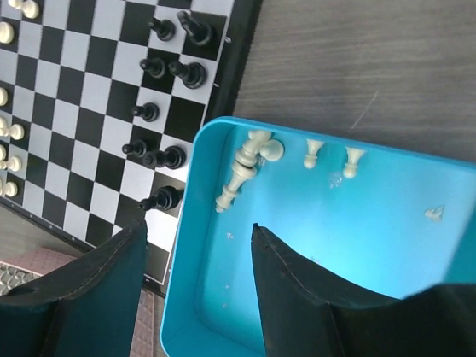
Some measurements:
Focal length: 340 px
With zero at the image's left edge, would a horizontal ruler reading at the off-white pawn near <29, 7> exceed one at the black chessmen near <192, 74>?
No.
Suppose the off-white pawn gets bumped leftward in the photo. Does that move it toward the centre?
No.
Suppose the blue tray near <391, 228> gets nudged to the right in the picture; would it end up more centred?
No.
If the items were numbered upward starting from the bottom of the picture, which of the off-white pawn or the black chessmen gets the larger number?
The off-white pawn.
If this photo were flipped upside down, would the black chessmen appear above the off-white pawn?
Yes.
